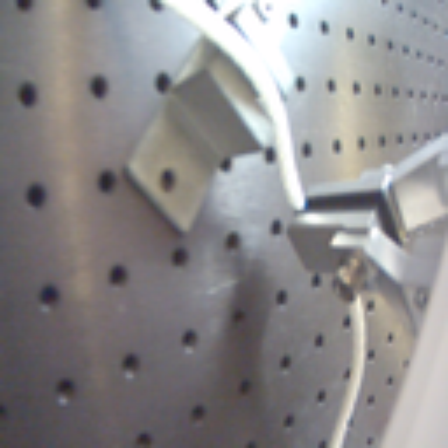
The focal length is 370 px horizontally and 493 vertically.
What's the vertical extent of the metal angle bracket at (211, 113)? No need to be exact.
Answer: It's 0.03 m tall.
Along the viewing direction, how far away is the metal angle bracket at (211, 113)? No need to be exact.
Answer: Estimated at 0.12 m.
